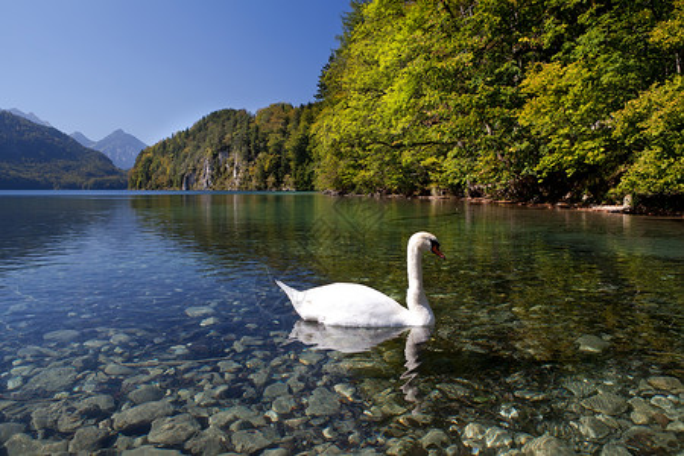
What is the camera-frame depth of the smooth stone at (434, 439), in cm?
359.8
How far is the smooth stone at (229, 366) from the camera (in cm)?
504.7
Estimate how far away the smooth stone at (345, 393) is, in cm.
446.9
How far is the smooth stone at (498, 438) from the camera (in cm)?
362.3
